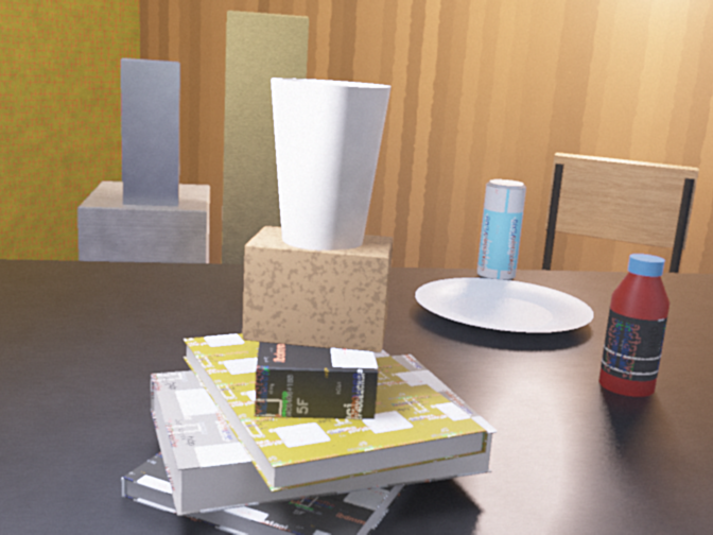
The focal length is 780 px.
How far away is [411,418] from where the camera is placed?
501 millimetres

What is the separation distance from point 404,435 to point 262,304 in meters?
0.13

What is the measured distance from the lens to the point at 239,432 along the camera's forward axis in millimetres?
493

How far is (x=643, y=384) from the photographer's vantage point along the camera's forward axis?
71.3cm

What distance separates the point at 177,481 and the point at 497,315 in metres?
0.52

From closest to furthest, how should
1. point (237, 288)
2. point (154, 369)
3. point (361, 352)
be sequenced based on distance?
point (361, 352), point (154, 369), point (237, 288)

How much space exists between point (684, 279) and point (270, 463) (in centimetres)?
90.2

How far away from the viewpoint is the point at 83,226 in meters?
2.32

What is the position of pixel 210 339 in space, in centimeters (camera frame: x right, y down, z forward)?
(-11.5, 5.6, 61.7)

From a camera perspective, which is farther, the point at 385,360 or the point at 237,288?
the point at 237,288

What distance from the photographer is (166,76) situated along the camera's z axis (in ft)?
7.54

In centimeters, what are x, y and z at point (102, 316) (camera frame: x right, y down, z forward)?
(-27.0, 5.3, 83.2)

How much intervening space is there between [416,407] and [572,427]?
0.627 ft

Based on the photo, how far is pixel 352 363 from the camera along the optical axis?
495 mm

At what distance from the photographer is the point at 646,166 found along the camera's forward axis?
7.648ft

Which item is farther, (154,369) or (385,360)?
(154,369)

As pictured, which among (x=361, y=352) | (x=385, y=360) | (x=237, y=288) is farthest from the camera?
(x=237, y=288)

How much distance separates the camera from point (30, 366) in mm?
693

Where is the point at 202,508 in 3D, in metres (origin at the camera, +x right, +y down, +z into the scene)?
(-0.092, 0.144, 0.467)

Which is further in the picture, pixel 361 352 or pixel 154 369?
pixel 154 369

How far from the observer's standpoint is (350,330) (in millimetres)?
513

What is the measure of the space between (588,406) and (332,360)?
296 millimetres

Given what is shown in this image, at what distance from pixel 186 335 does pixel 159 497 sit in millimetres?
314
